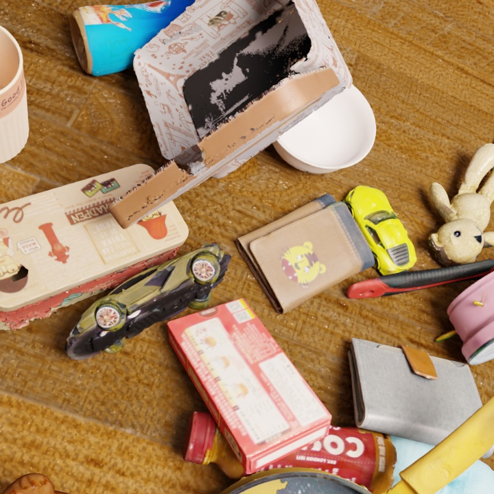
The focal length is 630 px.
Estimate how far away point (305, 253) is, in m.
0.608
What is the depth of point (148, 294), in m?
0.514
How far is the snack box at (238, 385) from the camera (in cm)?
52.1
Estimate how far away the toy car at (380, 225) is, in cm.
66.1
